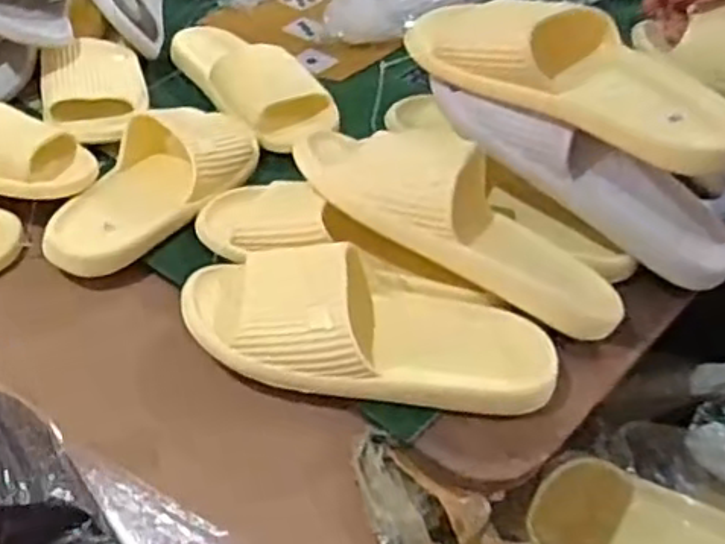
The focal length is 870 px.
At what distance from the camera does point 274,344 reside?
2.028 feet

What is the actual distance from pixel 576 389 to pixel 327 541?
216 millimetres

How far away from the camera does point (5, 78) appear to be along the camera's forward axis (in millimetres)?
844

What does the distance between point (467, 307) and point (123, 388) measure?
257 mm

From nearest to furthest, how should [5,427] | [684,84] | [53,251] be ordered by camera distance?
[5,427] → [53,251] → [684,84]

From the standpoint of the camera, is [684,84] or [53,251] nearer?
[53,251]

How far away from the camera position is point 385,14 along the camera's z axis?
1.007 m

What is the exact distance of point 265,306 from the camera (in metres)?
0.629

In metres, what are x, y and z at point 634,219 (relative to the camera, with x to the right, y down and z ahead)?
(0.202, -0.044, 0.760)

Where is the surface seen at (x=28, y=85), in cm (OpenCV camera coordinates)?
(-34.7, -19.5, 85.0)

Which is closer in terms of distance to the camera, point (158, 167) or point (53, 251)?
point (53, 251)

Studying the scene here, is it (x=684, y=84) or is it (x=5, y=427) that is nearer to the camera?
(x=5, y=427)

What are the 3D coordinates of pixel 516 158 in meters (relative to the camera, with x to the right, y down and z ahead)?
(0.116, -0.094, 0.758)

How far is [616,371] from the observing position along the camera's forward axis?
0.687 meters

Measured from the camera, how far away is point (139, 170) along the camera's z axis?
2.511 feet

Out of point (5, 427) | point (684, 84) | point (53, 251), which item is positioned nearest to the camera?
point (5, 427)

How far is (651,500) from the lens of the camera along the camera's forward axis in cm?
73.9

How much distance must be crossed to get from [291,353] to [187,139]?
0.229 metres

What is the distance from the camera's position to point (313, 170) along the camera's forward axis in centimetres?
69.3

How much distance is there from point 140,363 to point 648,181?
431 millimetres

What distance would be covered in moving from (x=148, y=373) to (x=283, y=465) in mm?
139

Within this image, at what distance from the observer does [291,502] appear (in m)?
0.559

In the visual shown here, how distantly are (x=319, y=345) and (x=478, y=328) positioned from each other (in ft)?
0.399
